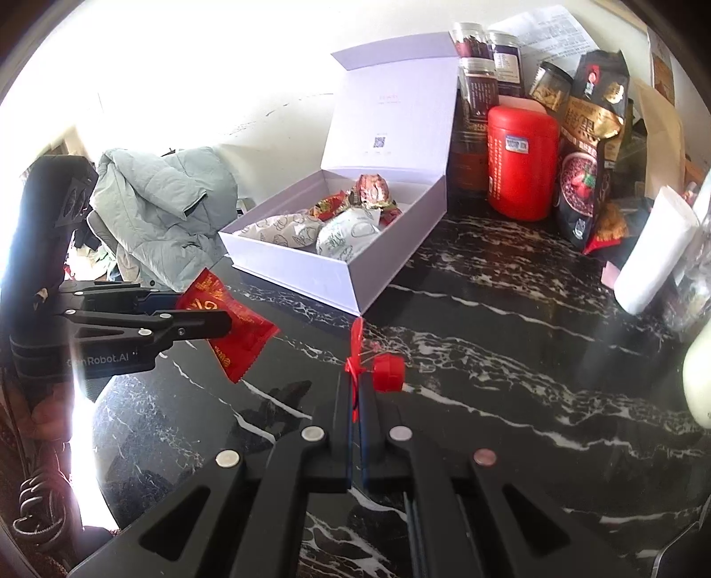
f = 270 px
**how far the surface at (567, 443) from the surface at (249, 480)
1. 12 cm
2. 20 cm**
2

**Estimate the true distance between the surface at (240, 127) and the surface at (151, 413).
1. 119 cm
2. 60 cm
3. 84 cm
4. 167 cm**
3

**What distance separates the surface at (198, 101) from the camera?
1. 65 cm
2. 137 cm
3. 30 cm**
1

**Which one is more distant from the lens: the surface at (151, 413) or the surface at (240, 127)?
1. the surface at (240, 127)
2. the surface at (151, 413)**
1

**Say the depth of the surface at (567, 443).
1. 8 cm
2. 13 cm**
2

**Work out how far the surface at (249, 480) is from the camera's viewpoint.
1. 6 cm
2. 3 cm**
1

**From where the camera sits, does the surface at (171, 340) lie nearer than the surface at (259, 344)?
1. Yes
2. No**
1

